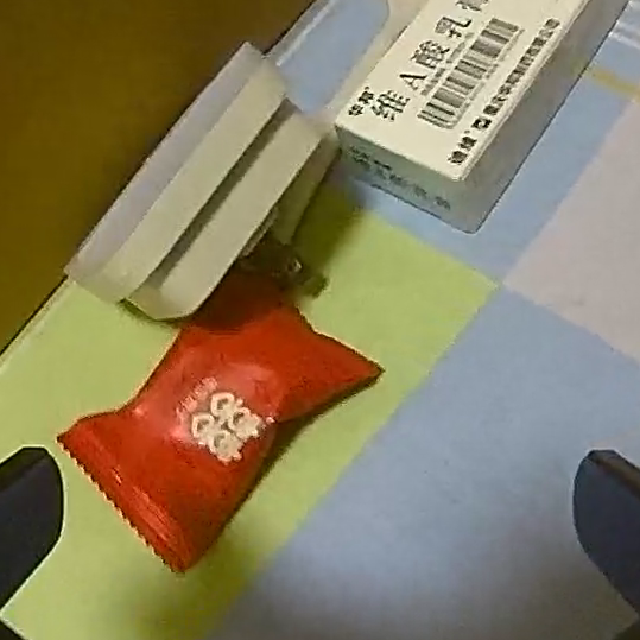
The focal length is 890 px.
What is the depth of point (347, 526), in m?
0.197
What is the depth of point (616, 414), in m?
0.194
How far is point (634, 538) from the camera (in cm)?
11.3
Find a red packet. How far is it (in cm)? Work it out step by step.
Position in the image: (241, 371)
Edges: (119, 507), (304, 322)
Size in the image = sqrt((304 - 119)**2 + (507 - 322)**2) = 262 px
Real size ~ 6.3 cm
Depth = focal length * real size / size in the image = 890 * 6.3 / 262 = 21.4 cm
